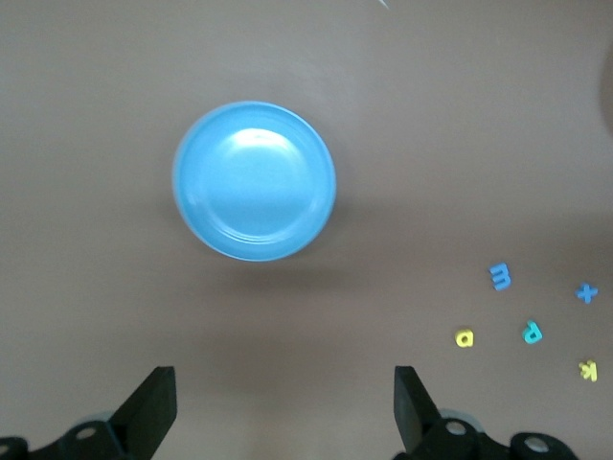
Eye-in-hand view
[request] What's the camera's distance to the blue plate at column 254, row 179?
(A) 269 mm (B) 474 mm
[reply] B
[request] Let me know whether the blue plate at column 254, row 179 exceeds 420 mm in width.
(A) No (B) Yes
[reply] A
